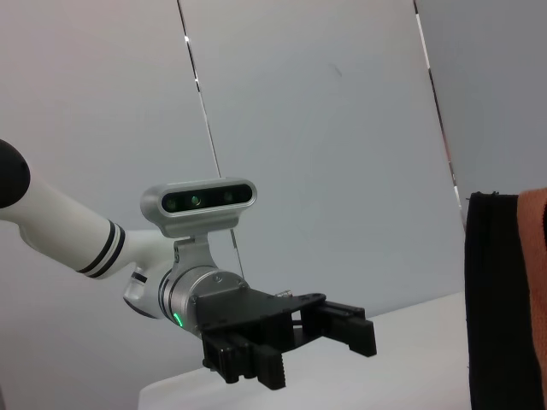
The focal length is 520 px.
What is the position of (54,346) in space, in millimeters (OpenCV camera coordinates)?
(-344, 215, 800)

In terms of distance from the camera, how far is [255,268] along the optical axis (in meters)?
0.85

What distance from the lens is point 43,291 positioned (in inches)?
31.42

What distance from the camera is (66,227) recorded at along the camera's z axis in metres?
0.47

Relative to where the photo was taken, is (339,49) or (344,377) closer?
(344,377)

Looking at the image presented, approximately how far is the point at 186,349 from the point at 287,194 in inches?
11.77

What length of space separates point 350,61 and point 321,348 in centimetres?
47.1

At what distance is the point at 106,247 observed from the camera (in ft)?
1.63

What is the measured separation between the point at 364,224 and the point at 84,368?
0.50 m

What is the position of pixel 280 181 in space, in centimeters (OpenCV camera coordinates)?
(0.2, -4.1, 85.5)

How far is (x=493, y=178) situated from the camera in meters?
0.81

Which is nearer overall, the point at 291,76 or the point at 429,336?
the point at 429,336

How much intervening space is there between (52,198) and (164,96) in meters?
0.40

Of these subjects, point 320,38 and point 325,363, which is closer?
point 325,363

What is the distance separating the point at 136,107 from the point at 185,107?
2.96 inches

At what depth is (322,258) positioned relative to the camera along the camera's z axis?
2.847 ft

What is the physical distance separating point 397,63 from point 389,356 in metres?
0.48

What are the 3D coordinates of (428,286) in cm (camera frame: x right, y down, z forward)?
(25.8, 13.9, 89.7)

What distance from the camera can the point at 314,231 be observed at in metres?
0.86

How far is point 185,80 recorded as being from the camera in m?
0.83

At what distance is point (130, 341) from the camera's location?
818mm
